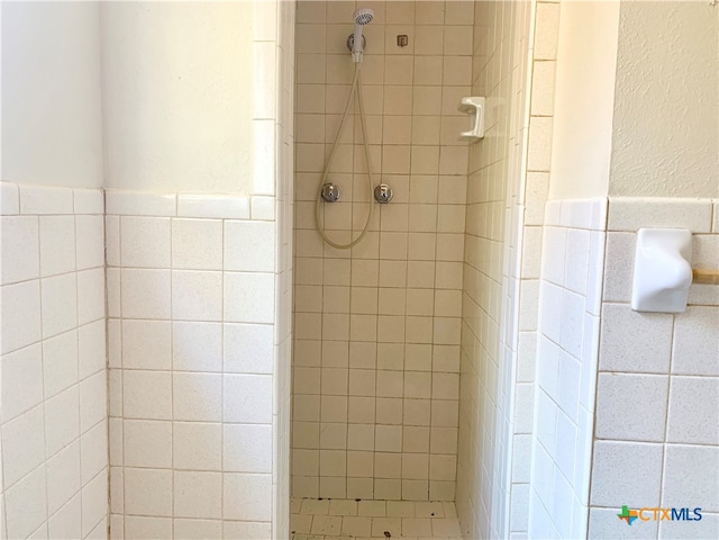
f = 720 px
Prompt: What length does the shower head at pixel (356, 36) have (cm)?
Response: 19cm.

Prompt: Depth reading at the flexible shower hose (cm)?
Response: 283cm.

